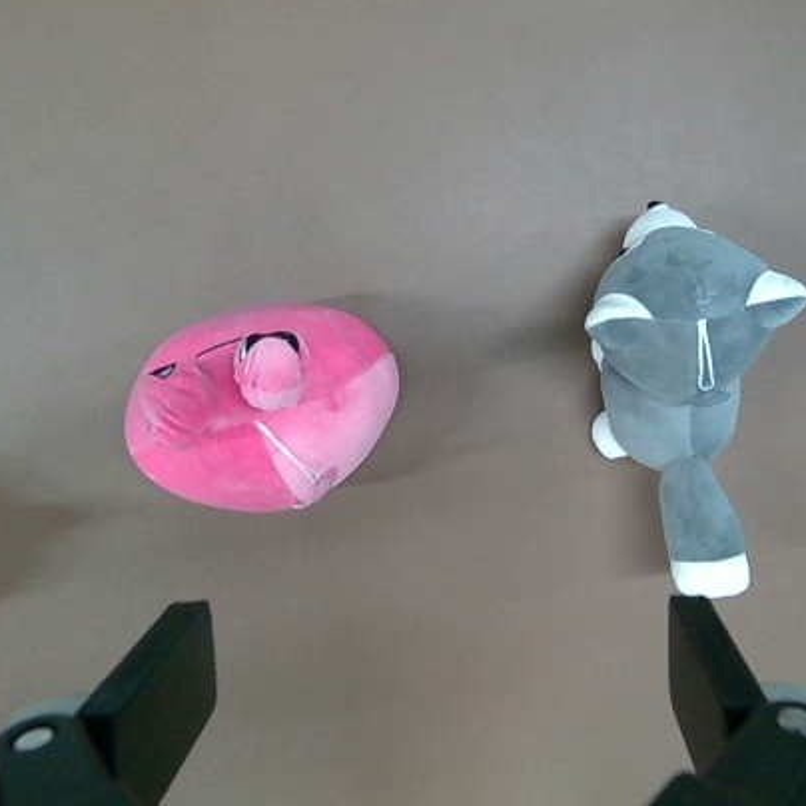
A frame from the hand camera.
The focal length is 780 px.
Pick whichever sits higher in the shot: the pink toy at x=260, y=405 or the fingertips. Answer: The pink toy at x=260, y=405 is higher in the shot.
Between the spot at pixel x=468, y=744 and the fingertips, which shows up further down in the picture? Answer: The spot at pixel x=468, y=744 is further down in the picture.
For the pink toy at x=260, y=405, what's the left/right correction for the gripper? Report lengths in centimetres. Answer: Relative to the jaws, the side-to-side position of the pink toy at x=260, y=405 is 12.2 centimetres left.
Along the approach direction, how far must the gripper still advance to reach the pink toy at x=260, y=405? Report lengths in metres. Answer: Looking down the gripper's axis, the fingertips are behind the pink toy at x=260, y=405 by 0.285 metres.
